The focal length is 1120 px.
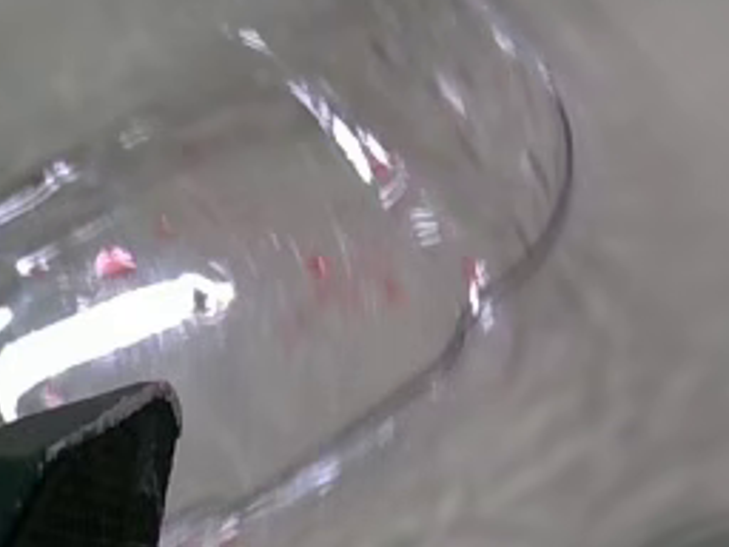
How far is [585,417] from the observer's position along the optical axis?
26.7 centimetres

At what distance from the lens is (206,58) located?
13.00 inches

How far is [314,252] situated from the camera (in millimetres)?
298

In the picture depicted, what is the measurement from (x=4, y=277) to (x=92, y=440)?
0.231m

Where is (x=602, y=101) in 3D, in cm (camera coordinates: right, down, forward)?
(6.7, -4.8, 31.0)

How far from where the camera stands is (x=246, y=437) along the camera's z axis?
27.5cm

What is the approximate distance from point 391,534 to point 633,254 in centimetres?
9.5

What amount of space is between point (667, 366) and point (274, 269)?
104 mm

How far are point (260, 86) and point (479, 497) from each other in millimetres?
135

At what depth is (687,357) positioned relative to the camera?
271 millimetres

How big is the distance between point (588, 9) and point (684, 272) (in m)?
0.090

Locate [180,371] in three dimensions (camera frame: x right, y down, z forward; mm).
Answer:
(-46, 25, 285)

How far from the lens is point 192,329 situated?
290 millimetres

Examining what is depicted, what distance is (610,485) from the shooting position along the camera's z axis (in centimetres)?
25.7

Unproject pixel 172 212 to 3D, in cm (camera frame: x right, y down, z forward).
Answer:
(-5.1, -1.6, 30.7)

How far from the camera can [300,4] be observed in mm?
336

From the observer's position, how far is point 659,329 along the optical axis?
27.5cm
